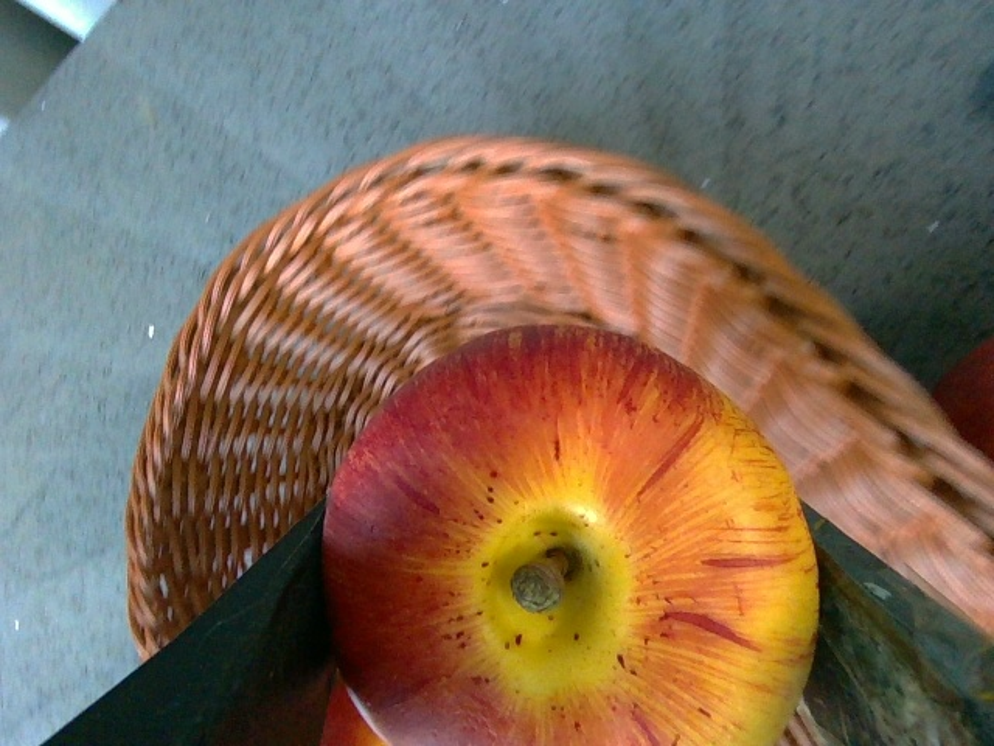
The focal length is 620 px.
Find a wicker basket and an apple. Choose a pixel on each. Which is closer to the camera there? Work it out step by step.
Wicker basket: at (561, 205), depth ≈ 17.0 cm
Apple: at (567, 550), depth ≈ 7.5 cm
Compare the depths: 7.5 < 17.0
Closer: apple
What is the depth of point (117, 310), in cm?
33.2
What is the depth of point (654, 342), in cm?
19.6
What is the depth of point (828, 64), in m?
0.21
